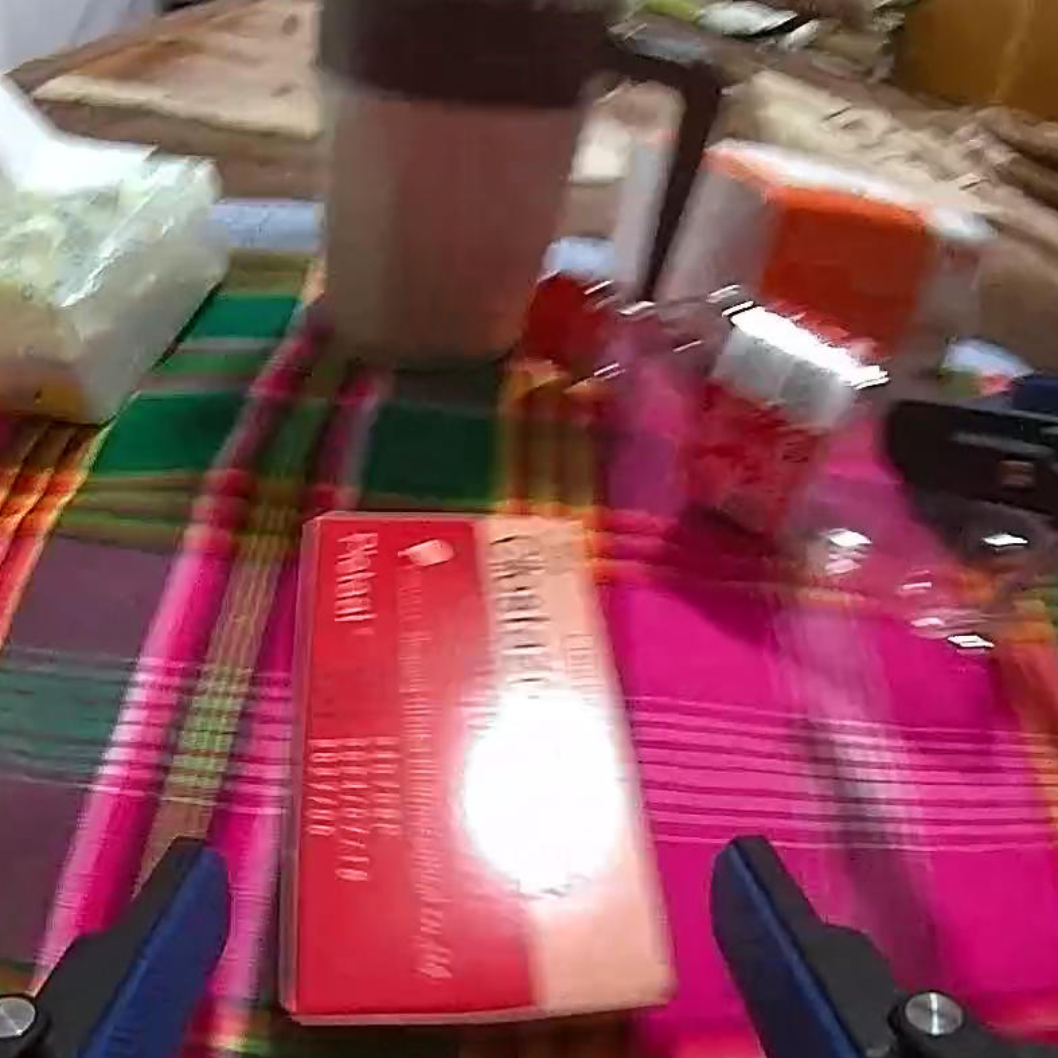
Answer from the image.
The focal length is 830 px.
the red tablet box at [460, 765] real width: 5.8 cm
the red tablet box at [460, 765] to the tissue pack at [16, 295] straight line: 16.8 cm
